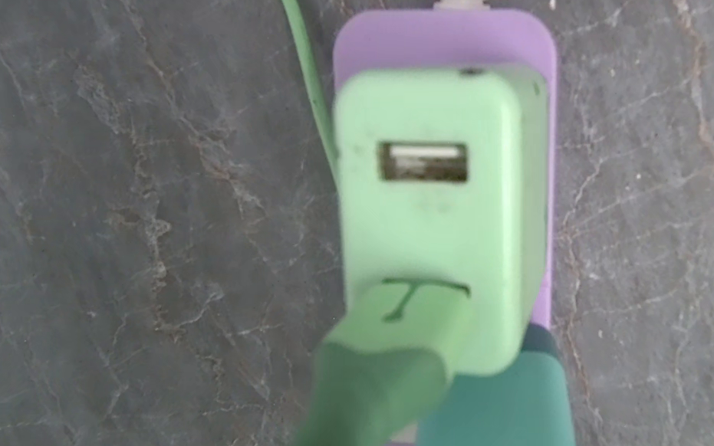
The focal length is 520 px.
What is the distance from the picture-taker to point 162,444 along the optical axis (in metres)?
0.208

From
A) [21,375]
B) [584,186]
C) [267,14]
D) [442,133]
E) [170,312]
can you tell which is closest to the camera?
[442,133]

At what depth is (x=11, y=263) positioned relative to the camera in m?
0.209

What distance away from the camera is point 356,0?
14.0 centimetres

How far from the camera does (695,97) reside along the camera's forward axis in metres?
0.112

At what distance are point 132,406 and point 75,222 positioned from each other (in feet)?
0.203

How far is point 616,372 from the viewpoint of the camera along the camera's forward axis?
0.457 feet

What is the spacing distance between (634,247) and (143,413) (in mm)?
173

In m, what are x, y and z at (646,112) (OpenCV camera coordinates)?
(0.074, -0.027, 0.118)

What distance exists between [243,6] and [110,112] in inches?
2.13

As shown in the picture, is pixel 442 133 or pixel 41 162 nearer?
pixel 442 133

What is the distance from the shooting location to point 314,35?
0.148 meters

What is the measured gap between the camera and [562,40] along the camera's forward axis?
0.400 ft

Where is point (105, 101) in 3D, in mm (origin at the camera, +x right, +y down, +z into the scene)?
(-72, -35, 178)

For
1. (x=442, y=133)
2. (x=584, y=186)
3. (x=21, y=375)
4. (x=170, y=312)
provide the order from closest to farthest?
1. (x=442, y=133)
2. (x=584, y=186)
3. (x=170, y=312)
4. (x=21, y=375)

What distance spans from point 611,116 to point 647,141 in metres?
0.012

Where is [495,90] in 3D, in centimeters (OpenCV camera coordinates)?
(1.7, -1.5, 6.0)

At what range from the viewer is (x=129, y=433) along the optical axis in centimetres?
21.2

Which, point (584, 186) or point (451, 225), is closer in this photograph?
point (451, 225)

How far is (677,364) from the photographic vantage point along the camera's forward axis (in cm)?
13.2

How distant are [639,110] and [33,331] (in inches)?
8.26

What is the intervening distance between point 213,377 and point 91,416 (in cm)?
5.2
